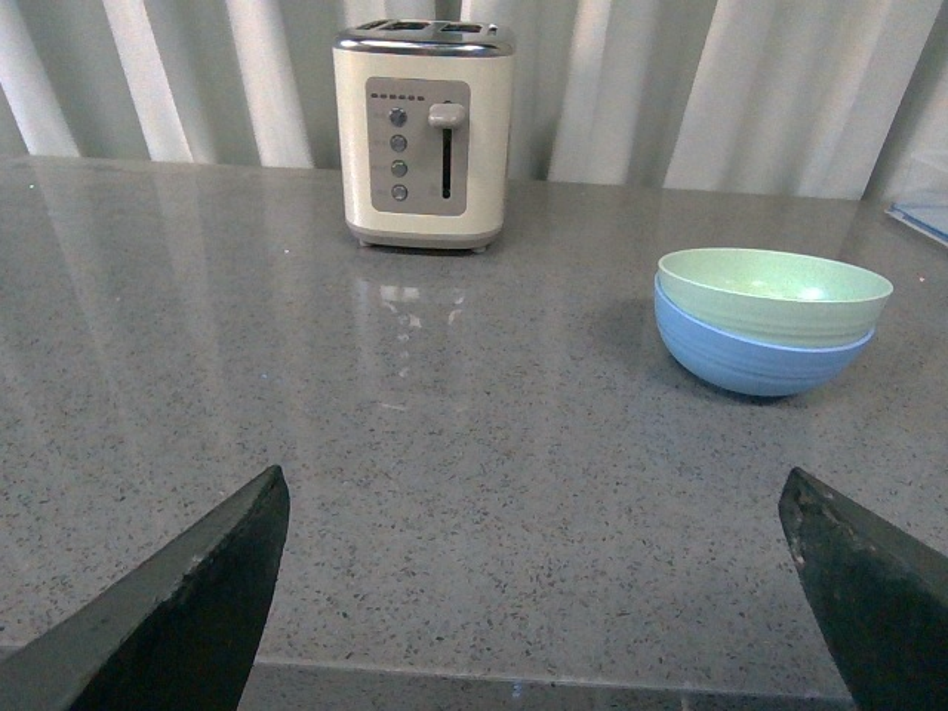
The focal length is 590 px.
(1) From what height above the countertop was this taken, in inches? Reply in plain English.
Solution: The lens's height over the countertop is 8.5 inches.
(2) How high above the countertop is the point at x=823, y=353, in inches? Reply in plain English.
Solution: Measured up from the countertop, the point at x=823, y=353 is at 2.1 inches.
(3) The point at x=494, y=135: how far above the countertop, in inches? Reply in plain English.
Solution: The point at x=494, y=135 is 4.5 inches above the countertop.
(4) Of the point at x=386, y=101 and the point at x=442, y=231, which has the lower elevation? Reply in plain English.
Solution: Of the point at x=386, y=101 and the point at x=442, y=231, the point at x=442, y=231 is lower.
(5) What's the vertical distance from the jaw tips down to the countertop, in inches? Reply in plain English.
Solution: To bring its tips level with the countertop, the hand must descend 5.7 inches.
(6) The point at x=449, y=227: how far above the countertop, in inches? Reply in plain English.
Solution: Relative to the countertop, the height of the point at x=449, y=227 is 1.4 inches.
